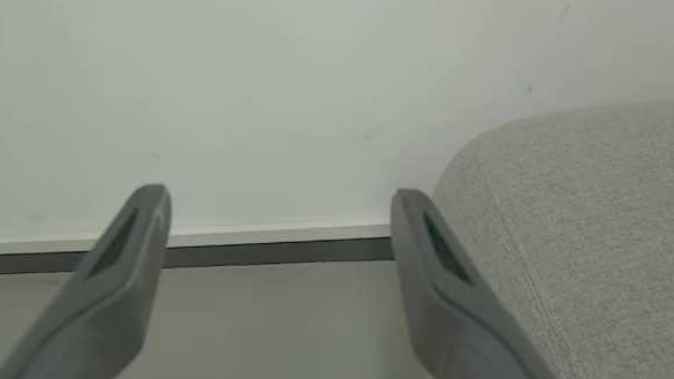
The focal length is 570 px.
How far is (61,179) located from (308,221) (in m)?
0.359

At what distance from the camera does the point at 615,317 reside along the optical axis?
285 mm

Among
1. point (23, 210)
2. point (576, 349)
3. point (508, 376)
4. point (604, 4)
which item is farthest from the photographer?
point (23, 210)

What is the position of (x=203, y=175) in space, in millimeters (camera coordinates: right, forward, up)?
(-187, 768, 19)

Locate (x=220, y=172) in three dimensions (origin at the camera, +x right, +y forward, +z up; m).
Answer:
(-0.162, 0.764, 0.024)

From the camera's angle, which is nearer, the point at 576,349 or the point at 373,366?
the point at 576,349

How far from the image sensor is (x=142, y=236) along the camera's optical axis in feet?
0.295

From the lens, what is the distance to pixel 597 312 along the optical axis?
0.955ft

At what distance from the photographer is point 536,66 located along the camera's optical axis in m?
0.689

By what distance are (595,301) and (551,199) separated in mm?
87

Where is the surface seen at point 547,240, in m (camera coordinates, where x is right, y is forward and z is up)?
(0.125, 0.343, -0.030)

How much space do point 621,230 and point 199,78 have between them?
0.518 metres

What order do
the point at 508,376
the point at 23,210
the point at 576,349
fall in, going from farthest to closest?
the point at 23,210 > the point at 576,349 > the point at 508,376

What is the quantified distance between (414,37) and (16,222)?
2.093ft

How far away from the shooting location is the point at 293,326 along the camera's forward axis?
2.468 ft

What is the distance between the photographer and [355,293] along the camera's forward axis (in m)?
0.800

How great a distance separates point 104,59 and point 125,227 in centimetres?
65.4

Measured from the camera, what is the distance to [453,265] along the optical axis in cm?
8.9

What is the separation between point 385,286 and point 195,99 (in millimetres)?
372

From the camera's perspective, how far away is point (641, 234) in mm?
318

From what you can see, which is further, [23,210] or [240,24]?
[23,210]

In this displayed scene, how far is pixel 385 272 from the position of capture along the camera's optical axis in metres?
0.833
